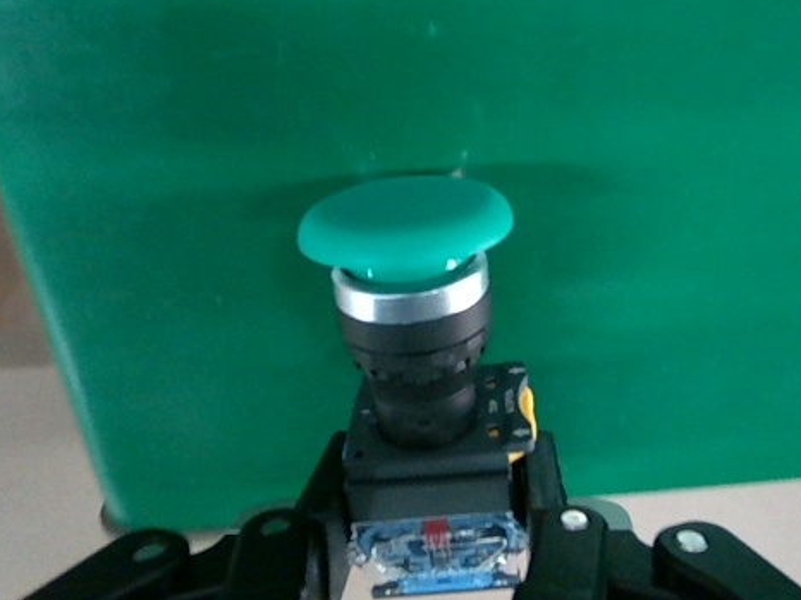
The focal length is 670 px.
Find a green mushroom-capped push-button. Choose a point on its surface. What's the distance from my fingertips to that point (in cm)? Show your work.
Where the fingertips would meet: at (443, 469), depth: about 16.4 cm
Green mushroom-capped push-button: at (408, 227), depth: about 12.3 cm
Ahead = object depth - fingertip depth = 12.3 - 16.4 = -4.1 cm
Right of the fingertips: about -0.4 cm
Down from the fingertips: about -6.0 cm
Straight-line distance = sqrt(ahead^2 + right^2 + down^2) = sqrt((-4.1)^2 + (-0.4)^2 + (-6.0)^2) = 7.3 cm
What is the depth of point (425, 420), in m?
0.13
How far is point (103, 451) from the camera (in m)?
0.18
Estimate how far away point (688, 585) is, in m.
0.10
